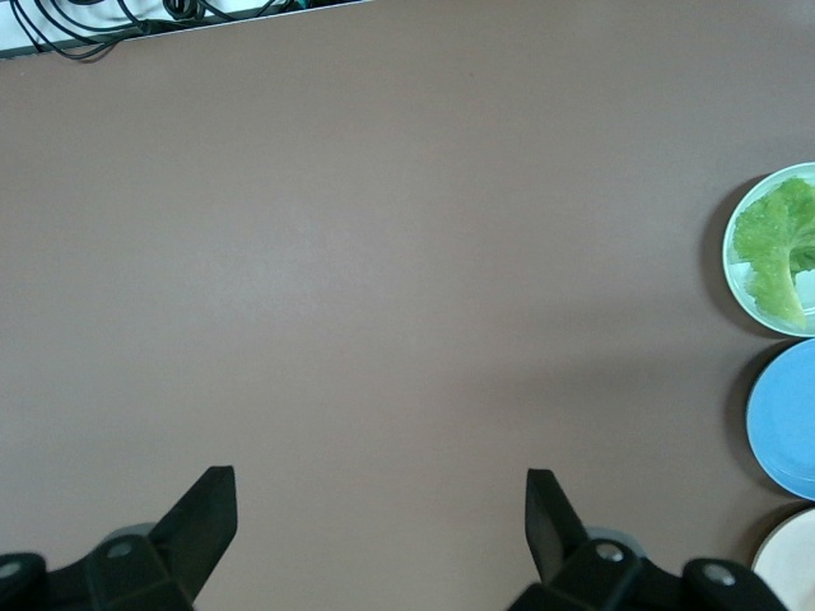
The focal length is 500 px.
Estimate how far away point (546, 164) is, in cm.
59.9
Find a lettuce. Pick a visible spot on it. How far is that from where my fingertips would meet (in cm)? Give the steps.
Where the fingertips would meet: pixel (380, 497), depth ~ 16.4 cm
Lettuce: pixel (773, 238), depth ~ 57.2 cm
Ahead = object depth - fingertip depth = 57.2 - 16.4 = 40.8 cm
Right of the fingertips ~ 43.4 cm
Down from the fingertips ~ -14.7 cm
Total distance = sqrt(ahead**2 + right**2 + down**2) = sqrt(40.8**2 + 43.4**2 + (-14.7)**2) = 61.4 cm
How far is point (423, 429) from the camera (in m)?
0.630
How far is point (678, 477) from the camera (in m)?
0.610
